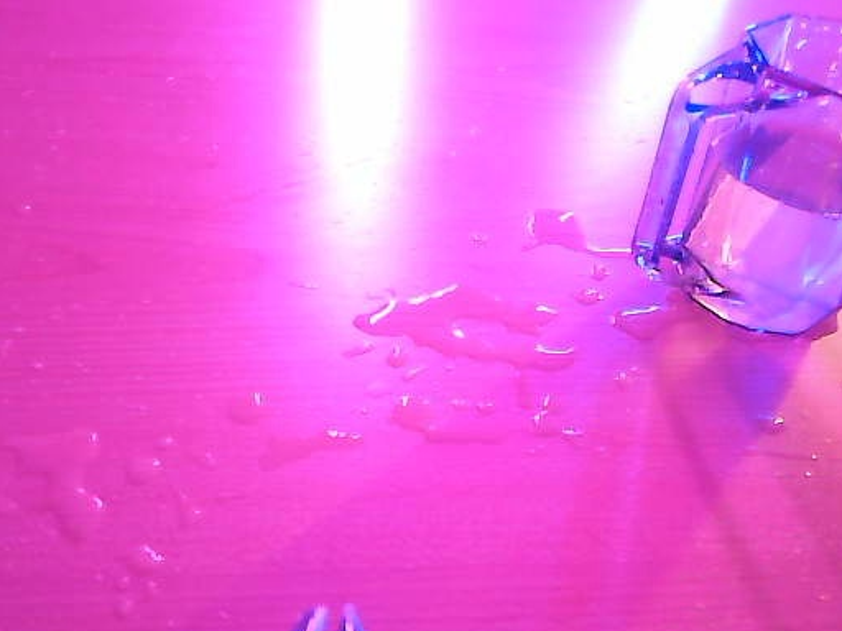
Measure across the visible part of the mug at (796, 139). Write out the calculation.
Actual span ≈ 12.1 cm
Endpoints: (745, 327), (829, 19)
Apparent span = √((829 − 745)² + (327 − 19)²) = 319 px
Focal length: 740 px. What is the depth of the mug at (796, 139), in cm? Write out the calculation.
Depth = focal length × actual span / apparent span = 740 × 12.1 / 319 = 28.1 cm
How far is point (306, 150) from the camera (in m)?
0.393
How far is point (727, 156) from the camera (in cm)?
26.9
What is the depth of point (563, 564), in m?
0.226
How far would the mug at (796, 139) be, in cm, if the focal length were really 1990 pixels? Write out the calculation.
Depth = focal length × actual span / apparent span = 1990 × 12.1 / 319 = 75.5 cm
